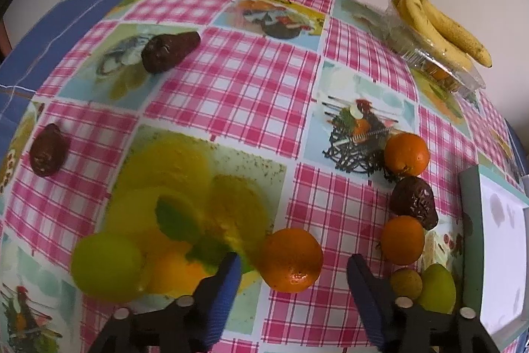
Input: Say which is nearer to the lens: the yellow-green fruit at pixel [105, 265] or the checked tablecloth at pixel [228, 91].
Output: The yellow-green fruit.
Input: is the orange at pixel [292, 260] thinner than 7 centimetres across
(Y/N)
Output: Y.
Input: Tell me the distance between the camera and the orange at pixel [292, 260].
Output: 11.4 centimetres.
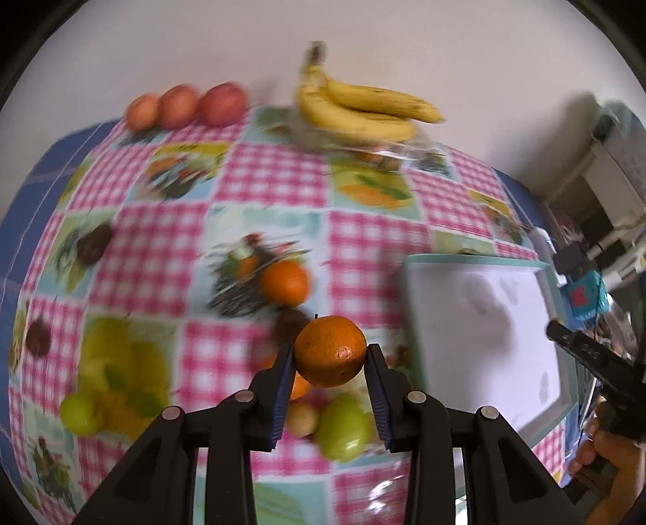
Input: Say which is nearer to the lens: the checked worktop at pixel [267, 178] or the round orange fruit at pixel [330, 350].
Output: The round orange fruit.
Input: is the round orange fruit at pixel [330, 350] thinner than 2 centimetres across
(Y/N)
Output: N.
